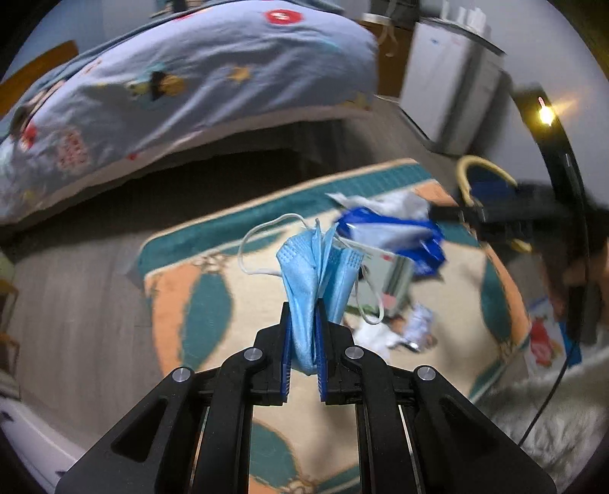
In the actual world, the surface at (215, 281) is how far from the surface at (392, 96), in mm? Use a full sentence.
Measured in 3D, the distance from the surface at (215, 281) to the surface at (392, 96) is 1536 millimetres.
Estimate the distance between the camera and the surface at (215, 281). In mm, please. Use a full sentence.
Seen from the camera, the surface at (215, 281) lies at a depth of 276 millimetres.
The surface at (353, 307) is how far from the camera, in mm? Use a full sentence.
The image puts the surface at (353, 307) at a depth of 263 millimetres.
Of the surface at (392, 96) and the surface at (464, 83), which sits deeper in the scene? Use a full sentence.
Seen from the camera, of the surface at (392, 96) and the surface at (464, 83) the further one is the surface at (392, 96).
The surface at (256, 358) or the surface at (161, 167), which one's closer? Use a full sentence.
Between the surface at (161, 167) and the surface at (256, 358), the one more in the foreground is the surface at (256, 358).
What's the depth of the surface at (160, 221) in this frame, in mm? Use a full sentence.
From the viewpoint of this photo, the surface at (160, 221) is 608 millimetres away.
